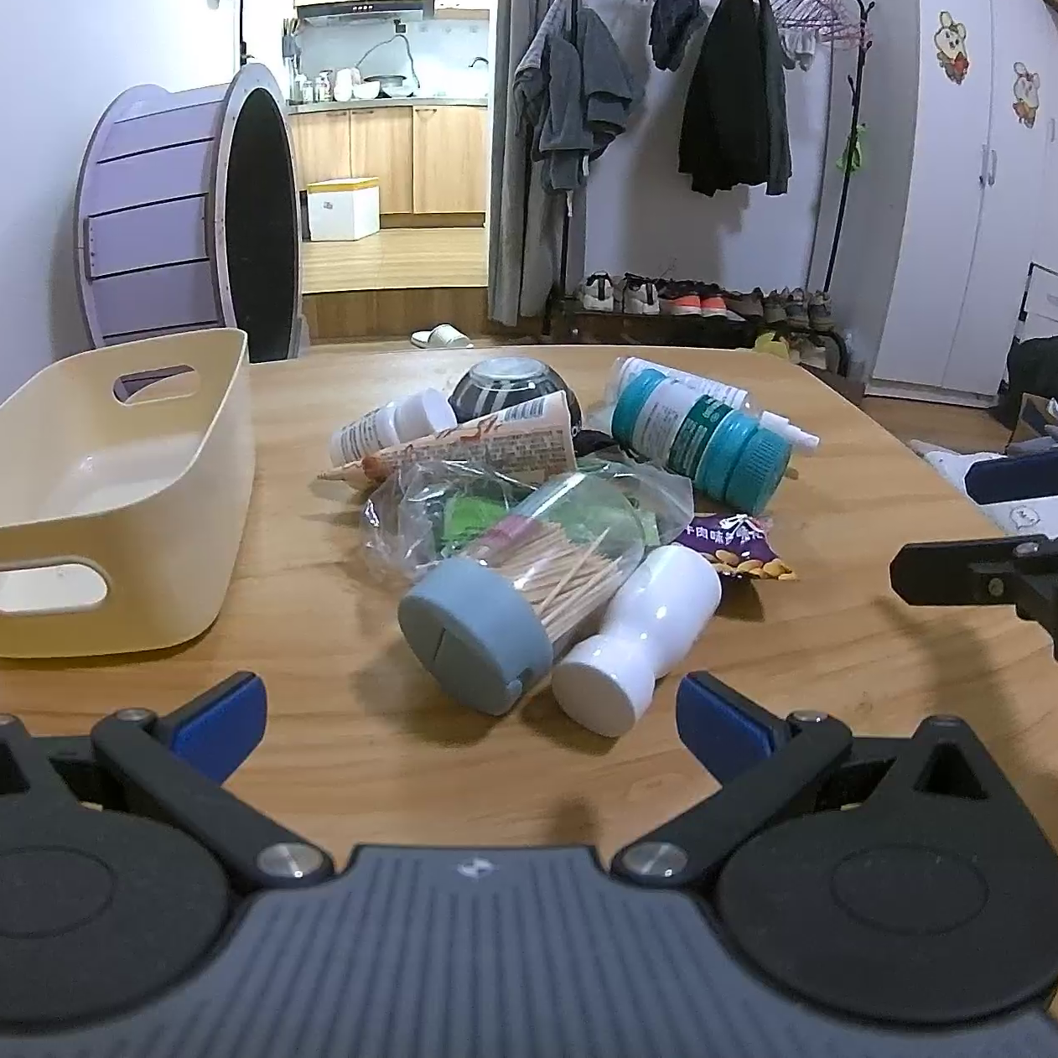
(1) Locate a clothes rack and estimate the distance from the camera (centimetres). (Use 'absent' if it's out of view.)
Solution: 857,81, 140 centimeters
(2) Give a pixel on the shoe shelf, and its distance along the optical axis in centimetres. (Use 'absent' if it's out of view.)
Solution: 699,304, 180 centimeters
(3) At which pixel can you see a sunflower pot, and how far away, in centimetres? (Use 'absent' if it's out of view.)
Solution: absent
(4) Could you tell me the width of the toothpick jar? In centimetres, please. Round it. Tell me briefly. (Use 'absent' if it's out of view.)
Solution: Just about 4 centimeters.
